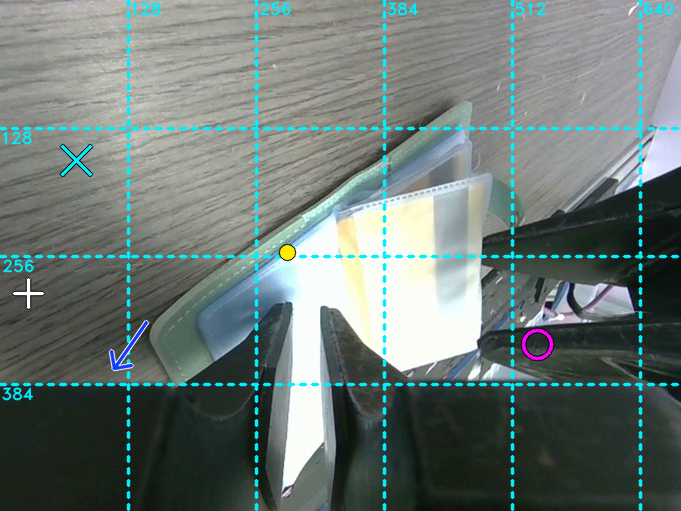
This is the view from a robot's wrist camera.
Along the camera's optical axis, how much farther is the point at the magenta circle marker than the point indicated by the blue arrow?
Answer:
39 millimetres
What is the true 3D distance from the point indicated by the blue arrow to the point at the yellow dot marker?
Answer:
61 millimetres
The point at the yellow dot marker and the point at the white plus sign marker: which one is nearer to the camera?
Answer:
The point at the white plus sign marker
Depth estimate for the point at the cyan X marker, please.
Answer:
89 millimetres
